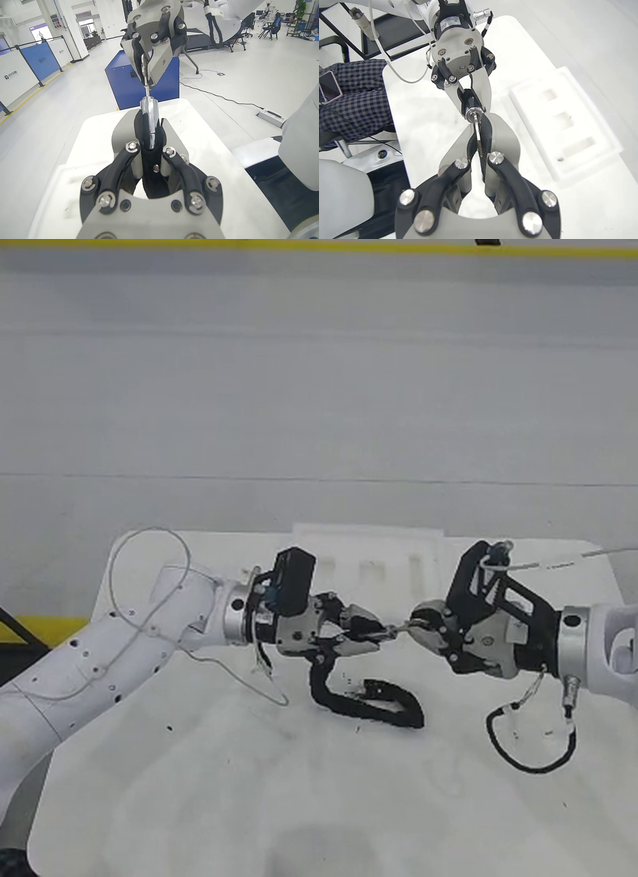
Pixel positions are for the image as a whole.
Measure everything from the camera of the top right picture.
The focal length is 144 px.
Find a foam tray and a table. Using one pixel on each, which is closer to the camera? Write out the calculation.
Foam tray: pixel (542, 133), depth: about 41.3 cm
Table: pixel (595, 224), depth: about 35.7 cm
Comparison: 35.7 < 41.3
Answer: table
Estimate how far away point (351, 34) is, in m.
1.55
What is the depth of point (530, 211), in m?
0.06
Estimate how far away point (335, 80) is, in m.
0.58
